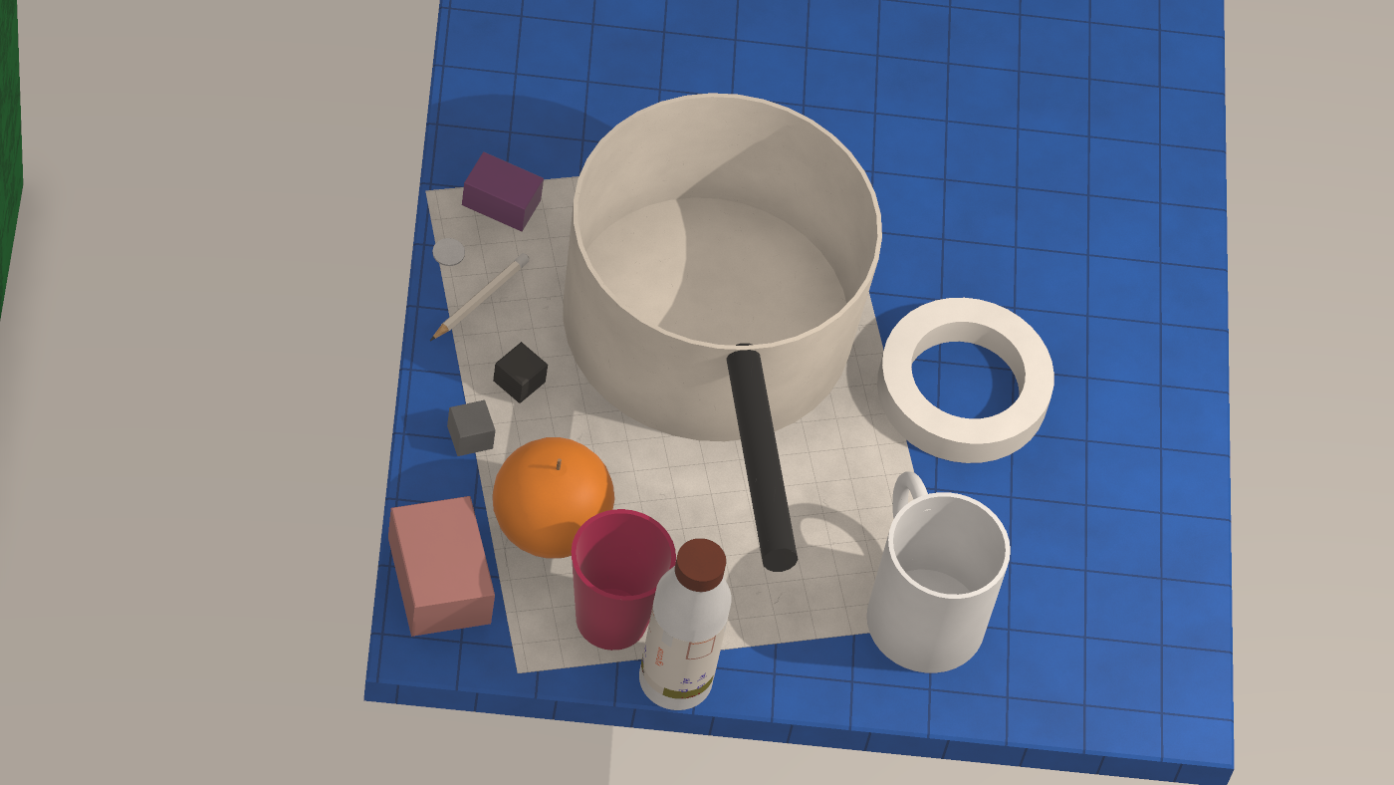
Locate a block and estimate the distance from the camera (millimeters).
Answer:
(441,566), 2750 millimeters

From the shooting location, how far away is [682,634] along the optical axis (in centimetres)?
267.6

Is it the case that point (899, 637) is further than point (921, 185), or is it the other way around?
point (921, 185)

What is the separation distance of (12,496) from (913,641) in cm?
113.2

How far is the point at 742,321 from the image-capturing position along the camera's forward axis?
2.914 m

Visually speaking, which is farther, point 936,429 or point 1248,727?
point 1248,727

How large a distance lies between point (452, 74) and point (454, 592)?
43.1 centimetres

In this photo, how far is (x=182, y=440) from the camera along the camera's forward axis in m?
3.691

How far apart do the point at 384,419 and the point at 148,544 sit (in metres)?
0.233

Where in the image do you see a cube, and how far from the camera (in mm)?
(520, 373), 2849 mm

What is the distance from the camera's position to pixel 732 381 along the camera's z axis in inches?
108.66

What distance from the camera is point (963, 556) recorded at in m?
2.800

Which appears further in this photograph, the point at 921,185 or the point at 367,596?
the point at 367,596

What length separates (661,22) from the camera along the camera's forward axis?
304.6cm

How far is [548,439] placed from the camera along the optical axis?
2779 mm

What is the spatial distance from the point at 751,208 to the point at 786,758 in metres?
0.758

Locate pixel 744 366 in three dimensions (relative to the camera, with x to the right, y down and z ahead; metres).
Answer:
(0.030, -0.017, 2.759)

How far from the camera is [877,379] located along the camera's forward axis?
2905 millimetres

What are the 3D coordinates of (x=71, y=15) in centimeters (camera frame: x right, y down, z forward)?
(-55.8, -33.6, 391.5)
